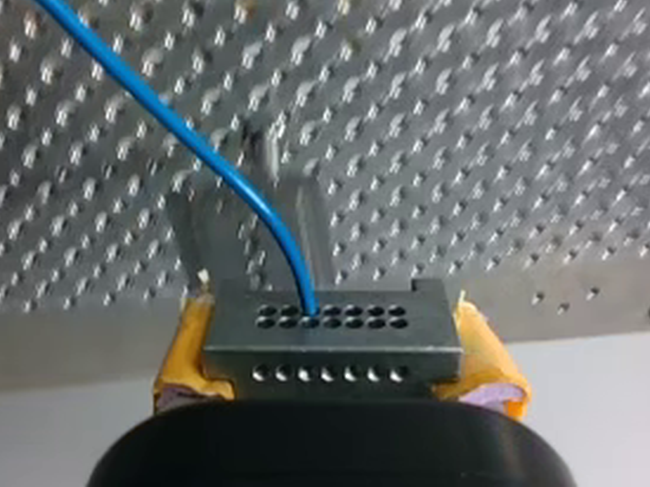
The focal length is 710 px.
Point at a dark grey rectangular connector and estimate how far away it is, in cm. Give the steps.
Pixel: (377, 348)
Endpoints: (206, 339), (457, 339)
Span in pixels = 457 − 206 = 251 px
True span ≈ 4.0 cm
Distance from the camera = focal length × true span ÷ span in pixels = 710 × 4.0 ÷ 251 = 11.3 cm
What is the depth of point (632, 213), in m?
0.36
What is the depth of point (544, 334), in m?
0.41
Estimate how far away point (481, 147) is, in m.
0.33
